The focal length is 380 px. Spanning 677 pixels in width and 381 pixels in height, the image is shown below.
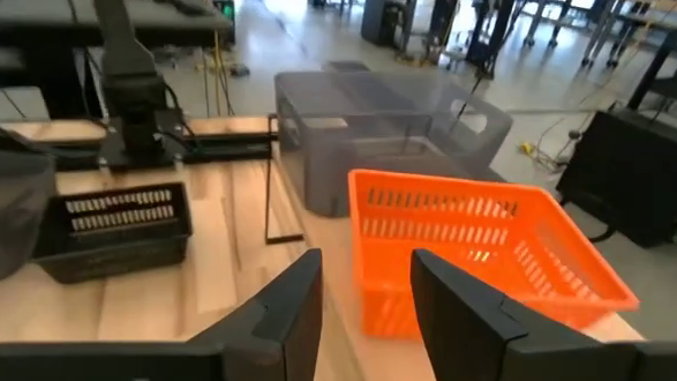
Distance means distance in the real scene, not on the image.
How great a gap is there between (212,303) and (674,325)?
1.895 m

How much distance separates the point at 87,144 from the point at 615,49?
5.831 metres

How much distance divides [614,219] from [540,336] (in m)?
2.466

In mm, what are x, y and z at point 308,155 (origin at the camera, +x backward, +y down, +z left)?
(-290, -27, 23)

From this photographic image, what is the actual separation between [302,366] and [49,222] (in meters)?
0.472

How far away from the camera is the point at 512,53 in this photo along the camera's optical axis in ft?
16.596

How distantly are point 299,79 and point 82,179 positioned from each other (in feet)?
1.312

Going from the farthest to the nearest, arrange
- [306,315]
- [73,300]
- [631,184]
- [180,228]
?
[631,184], [180,228], [73,300], [306,315]

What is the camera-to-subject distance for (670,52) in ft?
8.231

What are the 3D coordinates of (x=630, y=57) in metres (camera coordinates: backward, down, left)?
(-4.436, -1.572, -3.445)

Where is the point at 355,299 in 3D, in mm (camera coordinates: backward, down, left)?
(-249, 73, -11)

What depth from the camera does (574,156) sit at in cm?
218.9

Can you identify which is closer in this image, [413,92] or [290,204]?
[413,92]

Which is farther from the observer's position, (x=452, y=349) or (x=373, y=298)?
(x=373, y=298)

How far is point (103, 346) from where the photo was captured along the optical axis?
0.114 ft

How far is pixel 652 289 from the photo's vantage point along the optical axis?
1.657 m

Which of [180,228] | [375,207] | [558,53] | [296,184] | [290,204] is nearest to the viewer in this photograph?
[375,207]

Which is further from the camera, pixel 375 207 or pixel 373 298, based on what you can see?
pixel 375 207

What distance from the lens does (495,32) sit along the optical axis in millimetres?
3841

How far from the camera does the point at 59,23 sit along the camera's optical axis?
0.742 meters

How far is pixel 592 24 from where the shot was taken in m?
4.997

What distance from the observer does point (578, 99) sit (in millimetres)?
3828

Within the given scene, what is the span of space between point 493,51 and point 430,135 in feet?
13.327
